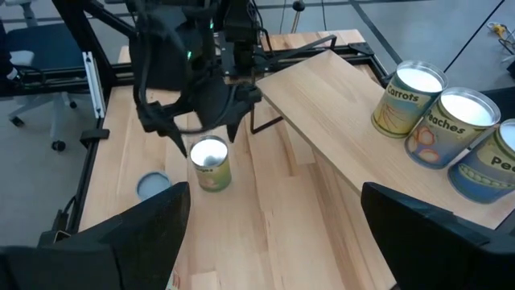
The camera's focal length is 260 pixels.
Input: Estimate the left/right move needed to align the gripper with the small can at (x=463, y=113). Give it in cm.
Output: Right: 25.3 cm
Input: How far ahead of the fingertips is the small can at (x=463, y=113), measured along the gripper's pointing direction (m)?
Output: About 0.222 m
